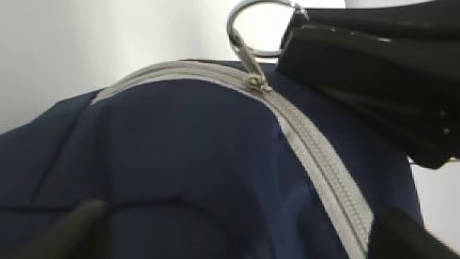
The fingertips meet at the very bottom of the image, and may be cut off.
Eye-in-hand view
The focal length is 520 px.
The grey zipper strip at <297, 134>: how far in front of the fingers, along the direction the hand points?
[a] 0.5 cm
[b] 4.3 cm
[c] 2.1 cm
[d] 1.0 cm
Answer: [b] 4.3 cm
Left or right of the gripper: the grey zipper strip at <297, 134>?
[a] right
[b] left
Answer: [a] right
